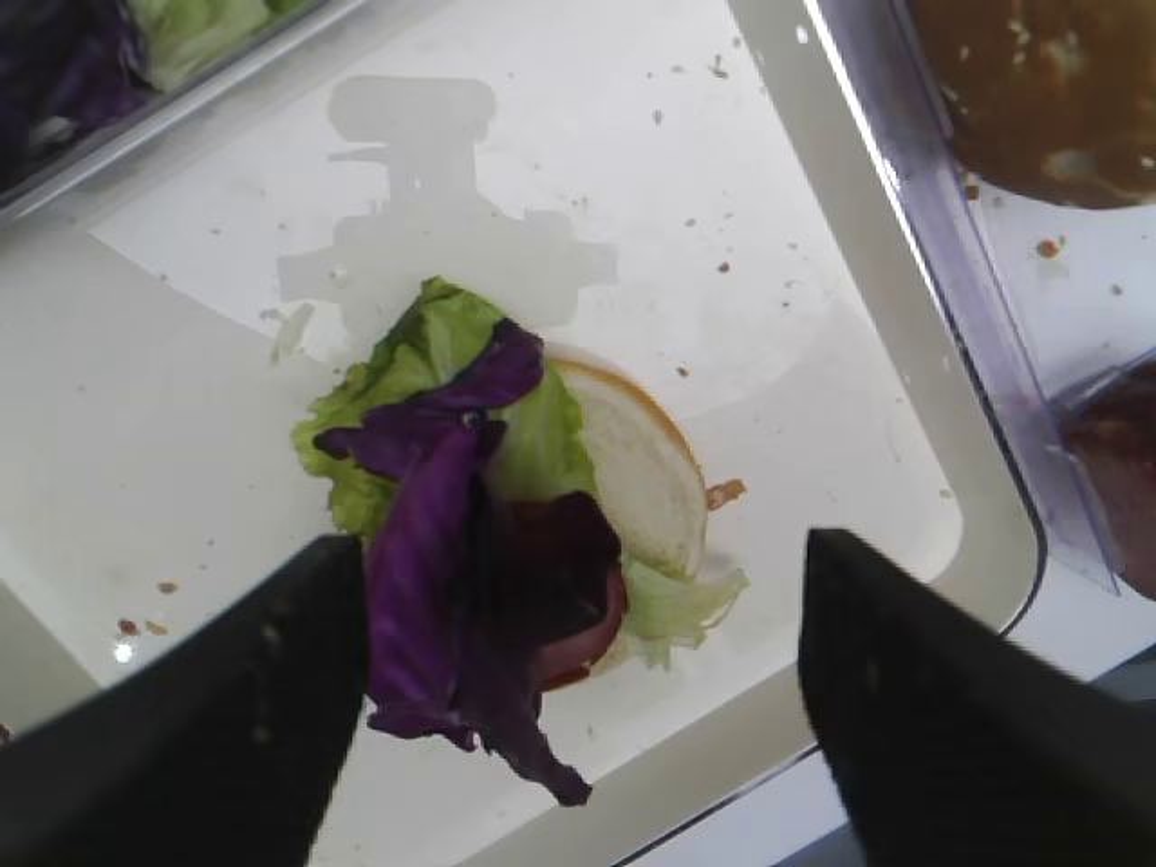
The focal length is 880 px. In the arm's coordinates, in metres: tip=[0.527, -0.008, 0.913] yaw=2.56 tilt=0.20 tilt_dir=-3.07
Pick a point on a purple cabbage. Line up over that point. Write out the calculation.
Purple cabbage: at (483, 586)
Where the gripper would land: (520, 423)
Gap right in the picture ≈ -0.011 m
Gap up in the picture ≈ -0.029 m
Picture right, in the arm's axes = (cos(yaw), sin(yaw)) = (cos(2.56), sin(2.56)) = (-0.836, 0.549)
Picture up, in the arm's axes = (-sin(yaw), cos(yaw)) = (-0.549, -0.836)
Move = gap right · picture right + gap up · picture up = -0.011 · (-0.836, 0.549) + (-0.029) · (-0.549, -0.836) = (0.025, 0.018) m
Target = tip + move = (0.527, -0.008) + (0.025, 0.018) = (0.552, 0.010) m
Length of the move = √(0.025² + 0.018²) = 0.031 m
Lined up already (within 0.02 m)? 0.031 ≥ 0.02, so no
